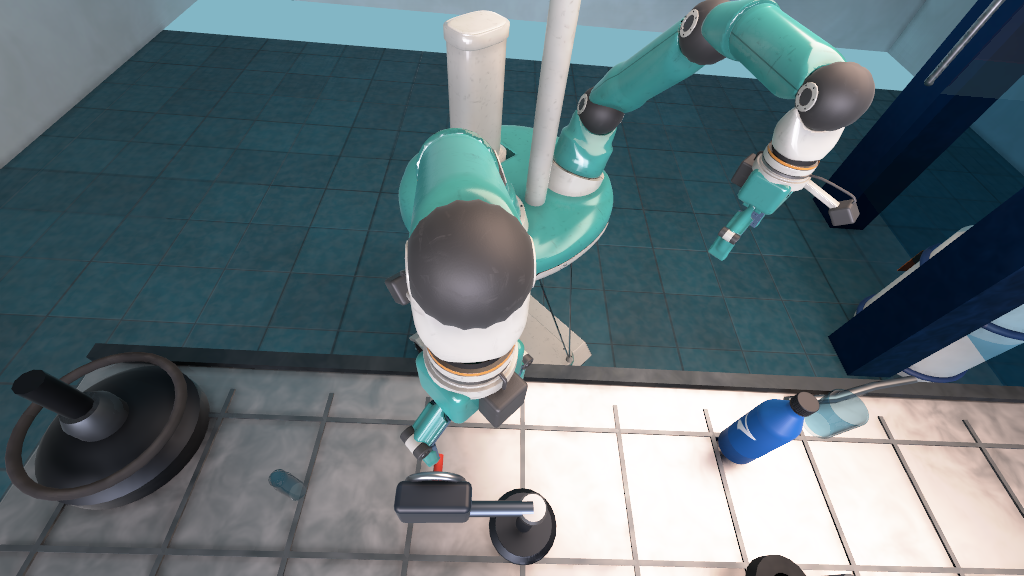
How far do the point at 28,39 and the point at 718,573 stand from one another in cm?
392.4

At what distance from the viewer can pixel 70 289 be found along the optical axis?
6.123 ft

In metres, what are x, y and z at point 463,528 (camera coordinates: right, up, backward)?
(-0.078, -0.388, -0.686)

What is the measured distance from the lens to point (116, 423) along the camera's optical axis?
25.81 inches

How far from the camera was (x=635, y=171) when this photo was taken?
105.01 inches

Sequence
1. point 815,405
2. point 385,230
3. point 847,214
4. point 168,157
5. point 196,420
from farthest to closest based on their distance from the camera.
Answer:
1. point 168,157
2. point 385,230
3. point 196,420
4. point 815,405
5. point 847,214

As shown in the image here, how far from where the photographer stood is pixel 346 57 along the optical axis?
3254mm

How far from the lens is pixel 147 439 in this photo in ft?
2.21

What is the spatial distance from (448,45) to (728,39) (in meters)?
0.54

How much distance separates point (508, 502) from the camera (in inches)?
22.45

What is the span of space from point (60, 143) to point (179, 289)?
146.7 cm

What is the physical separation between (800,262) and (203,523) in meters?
2.66

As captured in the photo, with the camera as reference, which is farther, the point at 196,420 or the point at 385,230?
the point at 385,230

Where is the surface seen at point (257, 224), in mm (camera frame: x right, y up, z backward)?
(-1299, 324, -2173)

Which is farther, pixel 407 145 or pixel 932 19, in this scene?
pixel 932 19

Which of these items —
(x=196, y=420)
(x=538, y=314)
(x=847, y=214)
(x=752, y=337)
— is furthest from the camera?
(x=752, y=337)

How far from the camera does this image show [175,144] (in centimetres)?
249.9

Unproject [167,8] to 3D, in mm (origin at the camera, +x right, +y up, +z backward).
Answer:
(-2699, 2190, -3334)

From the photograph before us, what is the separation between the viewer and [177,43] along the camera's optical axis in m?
3.19

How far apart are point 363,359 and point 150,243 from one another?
6.319 feet

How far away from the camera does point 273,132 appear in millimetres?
2635

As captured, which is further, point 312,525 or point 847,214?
point 312,525

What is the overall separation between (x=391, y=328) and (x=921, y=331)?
2.08 m
